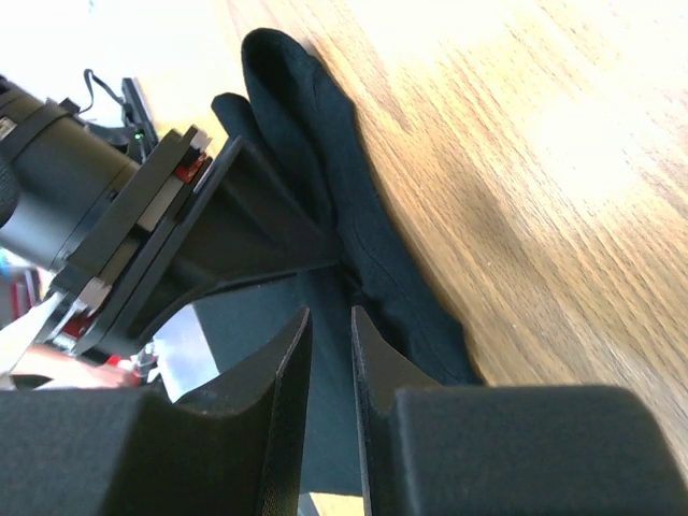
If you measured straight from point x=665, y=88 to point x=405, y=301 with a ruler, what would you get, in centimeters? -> They're about 12.9 cm apart.
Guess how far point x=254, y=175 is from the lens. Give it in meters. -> It's about 0.193 m away.
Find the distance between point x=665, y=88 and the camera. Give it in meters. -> 0.109 m, roughly.
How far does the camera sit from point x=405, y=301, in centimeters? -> Estimated at 20.7 cm.
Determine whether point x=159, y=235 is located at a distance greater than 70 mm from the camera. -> Yep.
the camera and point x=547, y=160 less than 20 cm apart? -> Yep.
